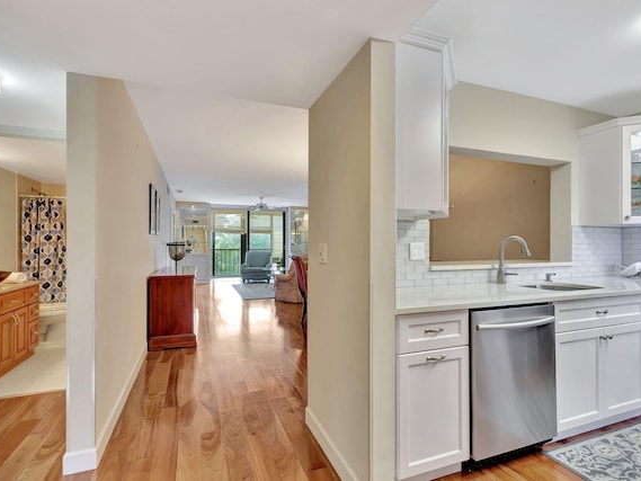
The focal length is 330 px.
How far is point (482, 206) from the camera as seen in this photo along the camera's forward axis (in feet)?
12.0

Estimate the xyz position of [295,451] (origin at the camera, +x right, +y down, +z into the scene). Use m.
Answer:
(-0.14, 1.20, 1.90)

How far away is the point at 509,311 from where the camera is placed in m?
1.70

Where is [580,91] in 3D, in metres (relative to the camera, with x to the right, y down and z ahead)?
(2.07, -1.18, 2.58)

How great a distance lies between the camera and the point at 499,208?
11.5 feet

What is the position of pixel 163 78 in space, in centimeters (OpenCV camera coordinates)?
(-87, -91, 187)

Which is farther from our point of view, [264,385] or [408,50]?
[264,385]

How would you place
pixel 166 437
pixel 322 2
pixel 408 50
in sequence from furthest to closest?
pixel 166 437 → pixel 408 50 → pixel 322 2

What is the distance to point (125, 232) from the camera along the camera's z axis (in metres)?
2.55

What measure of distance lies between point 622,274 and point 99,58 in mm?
4047

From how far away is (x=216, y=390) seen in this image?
269 cm

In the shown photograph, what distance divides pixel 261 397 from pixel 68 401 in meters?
1.24

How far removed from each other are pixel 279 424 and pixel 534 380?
1.55 metres

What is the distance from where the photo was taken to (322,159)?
6.62 ft

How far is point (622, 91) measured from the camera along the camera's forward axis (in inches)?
101

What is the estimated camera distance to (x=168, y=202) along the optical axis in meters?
6.68

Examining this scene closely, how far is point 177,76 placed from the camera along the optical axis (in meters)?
1.85

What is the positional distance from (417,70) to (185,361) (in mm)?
3252

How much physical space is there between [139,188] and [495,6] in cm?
304

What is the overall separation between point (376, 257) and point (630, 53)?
7.37ft

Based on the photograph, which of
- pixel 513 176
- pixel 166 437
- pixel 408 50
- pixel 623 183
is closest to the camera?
pixel 408 50

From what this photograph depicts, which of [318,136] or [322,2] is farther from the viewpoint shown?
[318,136]

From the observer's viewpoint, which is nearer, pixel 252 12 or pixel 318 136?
pixel 252 12
